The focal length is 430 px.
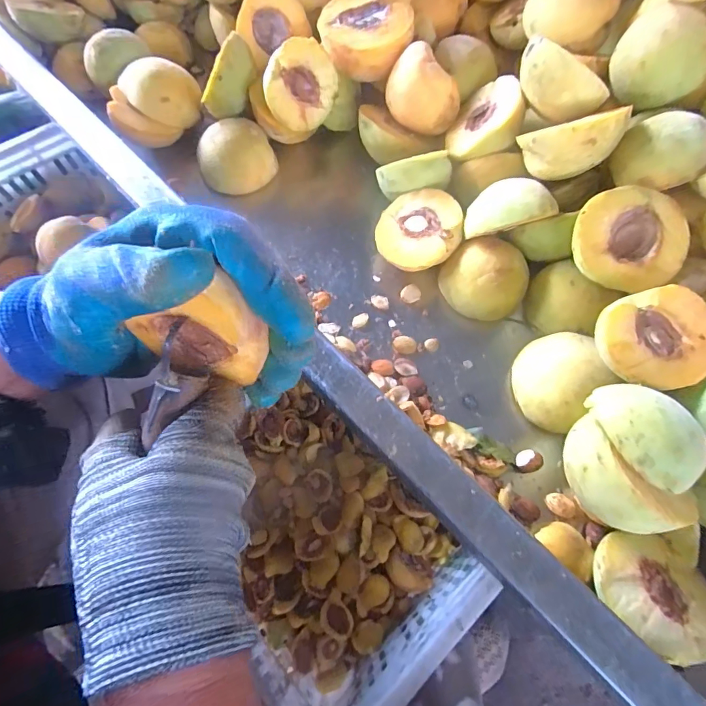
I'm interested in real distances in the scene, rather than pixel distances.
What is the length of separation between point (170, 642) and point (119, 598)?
0.074 feet

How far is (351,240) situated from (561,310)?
17.1cm

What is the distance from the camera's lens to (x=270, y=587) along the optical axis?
466mm

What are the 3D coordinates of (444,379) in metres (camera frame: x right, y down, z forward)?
(0.066, 0.020, 0.309)

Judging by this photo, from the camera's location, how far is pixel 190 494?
0.161 metres

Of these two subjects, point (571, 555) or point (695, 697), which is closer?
point (695, 697)

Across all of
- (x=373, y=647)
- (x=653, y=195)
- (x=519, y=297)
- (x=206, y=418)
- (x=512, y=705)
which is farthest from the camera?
(x=512, y=705)

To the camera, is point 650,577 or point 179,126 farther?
point 179,126

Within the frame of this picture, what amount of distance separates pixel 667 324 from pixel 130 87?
45.0 centimetres

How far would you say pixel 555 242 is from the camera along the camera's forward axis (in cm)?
31.1

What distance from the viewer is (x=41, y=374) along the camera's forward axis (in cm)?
20.4

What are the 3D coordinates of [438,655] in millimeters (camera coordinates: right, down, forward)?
(71, 253, 353)

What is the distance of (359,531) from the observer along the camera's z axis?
19.44 inches

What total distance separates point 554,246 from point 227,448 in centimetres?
26.6

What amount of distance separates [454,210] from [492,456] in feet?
0.588

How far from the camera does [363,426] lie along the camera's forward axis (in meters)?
0.242

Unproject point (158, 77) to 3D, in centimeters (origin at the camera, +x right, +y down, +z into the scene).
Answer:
(-16.2, -22.9, 35.8)

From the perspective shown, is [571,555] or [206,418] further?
[571,555]

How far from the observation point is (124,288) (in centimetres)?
14.4

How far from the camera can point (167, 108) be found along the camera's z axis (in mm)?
376

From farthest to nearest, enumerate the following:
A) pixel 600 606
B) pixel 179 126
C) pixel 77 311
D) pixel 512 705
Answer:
pixel 512 705 → pixel 179 126 → pixel 600 606 → pixel 77 311

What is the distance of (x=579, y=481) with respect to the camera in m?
0.234

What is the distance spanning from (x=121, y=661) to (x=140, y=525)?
1.60 inches
